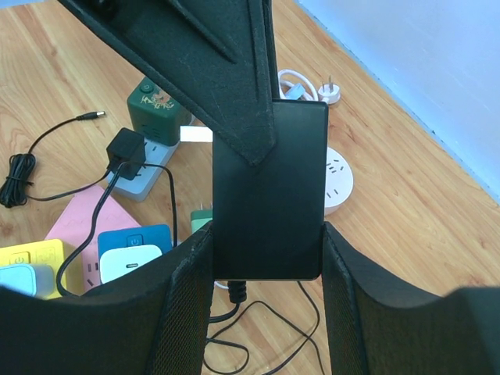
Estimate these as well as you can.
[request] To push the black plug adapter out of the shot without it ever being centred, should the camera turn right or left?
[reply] right
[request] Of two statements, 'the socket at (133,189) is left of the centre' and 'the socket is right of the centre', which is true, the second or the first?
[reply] the first
